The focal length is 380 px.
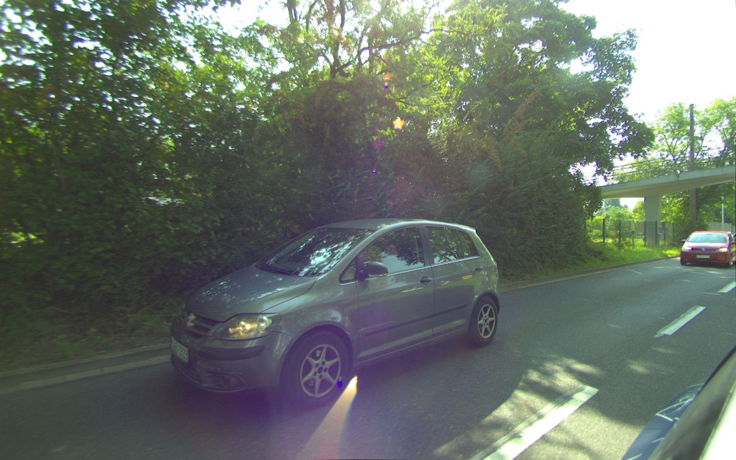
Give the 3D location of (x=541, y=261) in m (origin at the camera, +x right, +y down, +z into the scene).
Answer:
(5.49, 1.06, 11.69)

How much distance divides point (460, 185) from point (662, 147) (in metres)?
35.2

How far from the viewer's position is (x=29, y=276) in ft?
15.4

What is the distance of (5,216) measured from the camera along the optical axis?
4345mm

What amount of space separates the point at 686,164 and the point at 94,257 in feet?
130

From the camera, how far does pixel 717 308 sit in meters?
7.14

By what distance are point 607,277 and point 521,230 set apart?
10.3 ft

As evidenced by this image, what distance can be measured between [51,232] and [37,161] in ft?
3.18

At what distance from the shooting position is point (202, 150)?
535cm

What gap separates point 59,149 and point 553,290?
31.4 ft

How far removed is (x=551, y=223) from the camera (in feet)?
39.0

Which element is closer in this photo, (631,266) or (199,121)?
(199,121)

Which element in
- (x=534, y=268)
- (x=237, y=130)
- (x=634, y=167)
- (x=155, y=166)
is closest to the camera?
(x=155, y=166)

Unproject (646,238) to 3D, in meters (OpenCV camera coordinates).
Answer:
(18.30, 0.78, 24.56)

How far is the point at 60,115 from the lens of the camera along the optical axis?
4.57m

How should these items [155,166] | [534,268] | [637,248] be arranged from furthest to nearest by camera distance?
[637,248] → [534,268] → [155,166]

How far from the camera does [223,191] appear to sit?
18.2ft

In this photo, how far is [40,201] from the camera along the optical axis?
4262mm

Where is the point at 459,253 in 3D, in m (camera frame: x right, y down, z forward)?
(1.32, 0.37, 5.23)

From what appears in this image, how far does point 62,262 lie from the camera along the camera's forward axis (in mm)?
4450

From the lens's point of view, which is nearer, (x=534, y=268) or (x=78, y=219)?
(x=78, y=219)

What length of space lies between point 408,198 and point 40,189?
570cm
